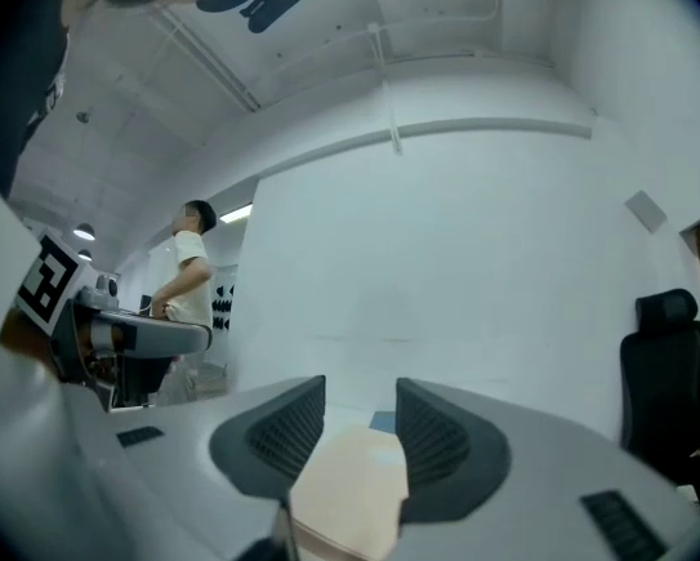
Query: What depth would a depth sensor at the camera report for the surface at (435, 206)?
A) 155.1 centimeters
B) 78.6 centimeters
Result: B)
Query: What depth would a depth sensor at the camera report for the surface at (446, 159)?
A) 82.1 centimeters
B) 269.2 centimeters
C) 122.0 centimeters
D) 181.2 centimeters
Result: A)
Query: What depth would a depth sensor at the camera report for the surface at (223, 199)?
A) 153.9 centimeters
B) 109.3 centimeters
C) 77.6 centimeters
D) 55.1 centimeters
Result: A)
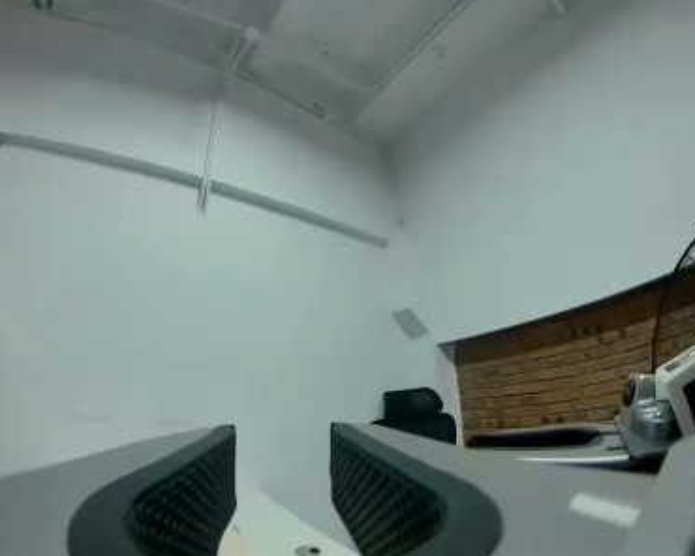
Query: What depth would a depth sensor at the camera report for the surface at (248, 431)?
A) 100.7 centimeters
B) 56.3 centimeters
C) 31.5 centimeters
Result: A)
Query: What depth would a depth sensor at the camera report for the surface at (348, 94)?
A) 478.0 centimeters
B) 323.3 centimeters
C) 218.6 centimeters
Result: C)
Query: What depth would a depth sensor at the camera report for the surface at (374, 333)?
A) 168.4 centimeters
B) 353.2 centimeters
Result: A)
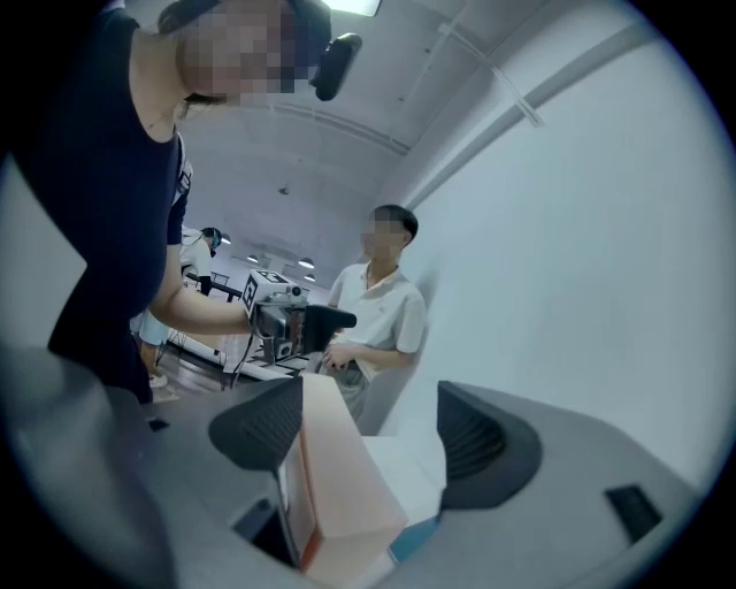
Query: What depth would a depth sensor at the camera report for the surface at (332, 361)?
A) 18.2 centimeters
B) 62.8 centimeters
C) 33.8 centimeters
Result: B)
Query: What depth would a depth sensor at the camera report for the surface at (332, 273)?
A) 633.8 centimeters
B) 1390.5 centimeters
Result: A)
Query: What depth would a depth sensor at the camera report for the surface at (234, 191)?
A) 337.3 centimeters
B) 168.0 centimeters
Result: A)
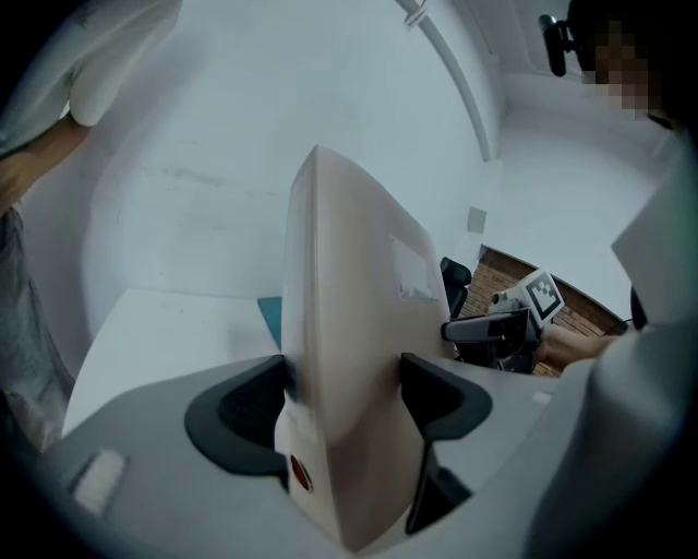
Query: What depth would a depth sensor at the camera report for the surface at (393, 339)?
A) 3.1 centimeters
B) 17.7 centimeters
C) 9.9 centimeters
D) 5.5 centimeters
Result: C)
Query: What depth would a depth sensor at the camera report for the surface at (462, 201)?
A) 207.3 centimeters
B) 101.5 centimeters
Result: B)
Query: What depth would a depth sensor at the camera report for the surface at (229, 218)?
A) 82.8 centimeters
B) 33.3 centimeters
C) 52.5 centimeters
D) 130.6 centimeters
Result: B)
